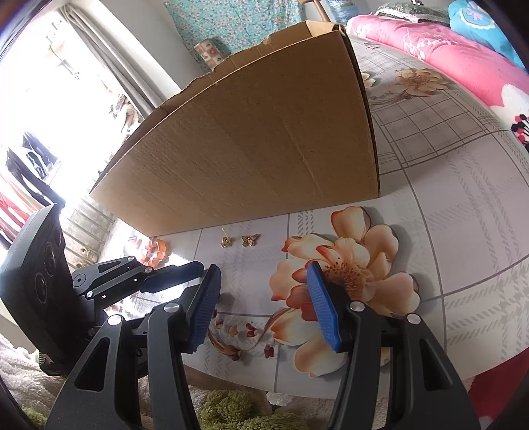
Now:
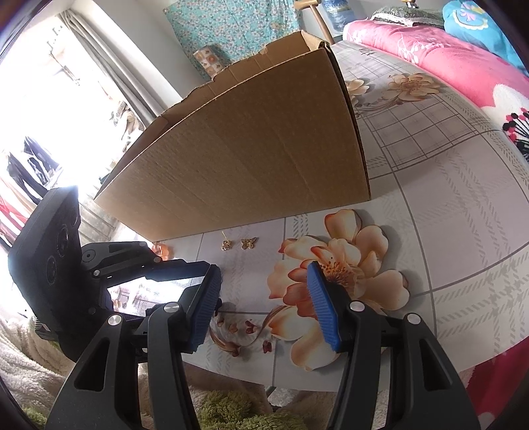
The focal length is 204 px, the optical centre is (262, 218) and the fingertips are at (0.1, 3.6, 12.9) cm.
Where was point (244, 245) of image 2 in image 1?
[245, 243]
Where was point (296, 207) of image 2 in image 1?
[302, 202]
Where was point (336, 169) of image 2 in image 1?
[346, 165]
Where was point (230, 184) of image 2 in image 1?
[230, 179]
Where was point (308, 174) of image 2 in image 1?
[315, 170]
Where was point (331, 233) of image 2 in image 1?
[338, 231]
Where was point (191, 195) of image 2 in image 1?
[188, 191]
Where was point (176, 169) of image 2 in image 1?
[172, 161]
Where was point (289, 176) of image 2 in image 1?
[294, 171]
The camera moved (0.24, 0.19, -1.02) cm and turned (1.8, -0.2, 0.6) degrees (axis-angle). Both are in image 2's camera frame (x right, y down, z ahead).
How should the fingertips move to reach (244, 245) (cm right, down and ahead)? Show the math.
In image 1: (245, 243)
Lens distortion: small
With the camera's turn undone = (245, 243) rotated by (-1.8, 0.2, -0.6) degrees = (246, 250)
Disparity in y = 250 − 245 = 5 px, too small to triangulate
Depth ≈ 17.8 cm
Right of the camera = (x − centre x) × depth / focal length = (244 − 262) × 17.8 / 204 = -1.6 cm
Down from the camera = (y − centre y) × depth / focal length = (245 − 218) × 17.8 / 204 = 2.4 cm
Offset = (right, down, depth) − fingertips = (-1.6, 2.4, 17.8) − (0.1, 3.6, 12.9) = (-1.7, -1.2, 4.9) cm
Is that point where the fingertips would close? no
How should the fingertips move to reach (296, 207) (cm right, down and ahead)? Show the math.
In image 1: (302, 202)
Lens distortion: small
With the camera's turn undone = (302, 202) rotated by (-1.8, 0.2, -0.6) degrees = (303, 208)
Disparity in x = 303 − 296 = 7 px, too small to triangulate
Depth ≈ 15.8 cm
Right of the camera = (x − centre x) × depth / focal length = (296 − 262) × 15.8 / 204 = 2.6 cm
Down from the camera = (y − centre y) × depth / focal length = (207 − 218) × 15.8 / 204 = -0.9 cm
Offset = (right, down, depth) − fingertips = (2.6, -0.9, 15.8) − (0.1, 3.6, 12.9) = (2.5, -4.5, 2.9) cm
Is that point where the fingertips would close? no
